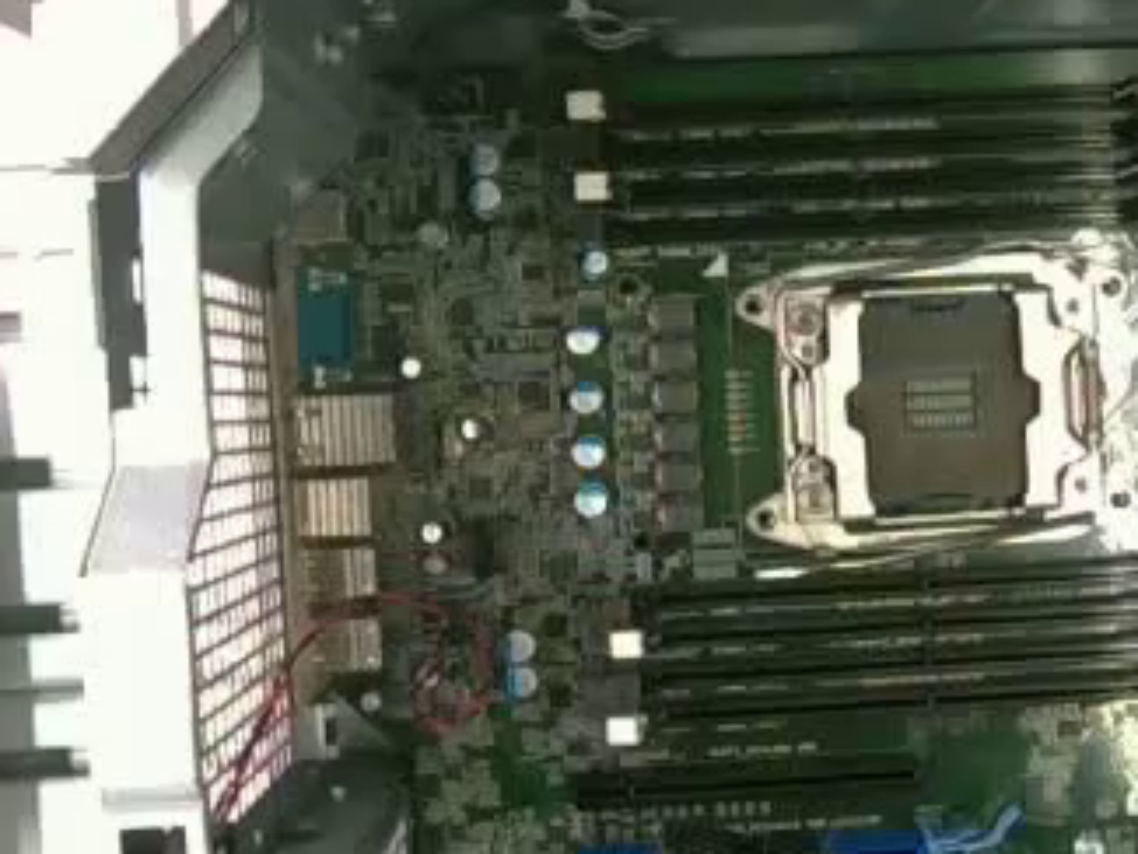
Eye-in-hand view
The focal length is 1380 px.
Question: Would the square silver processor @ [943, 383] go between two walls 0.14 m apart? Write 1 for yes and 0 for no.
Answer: 1

